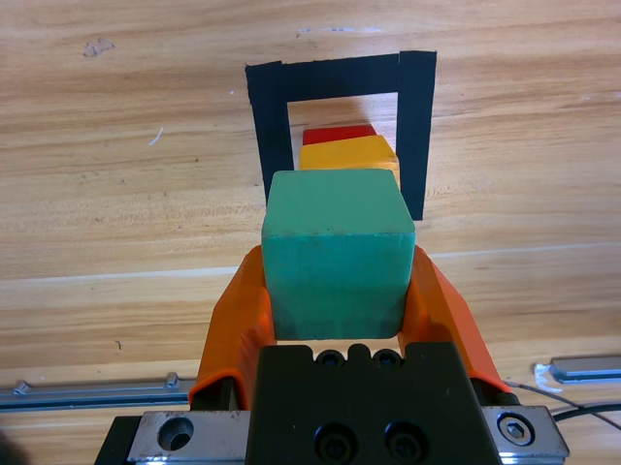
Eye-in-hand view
**Question:** Which is closer to the camera if you compare the green cube at pixel (338, 252) and the yellow cube at pixel (348, 152)?
[a] the green cube [b] the yellow cube
**Answer:** a

**Question:** Measured side to side, is the green cube at pixel (338, 252) larger than 70 millimeters?
[a] No [b] Yes
**Answer:** a

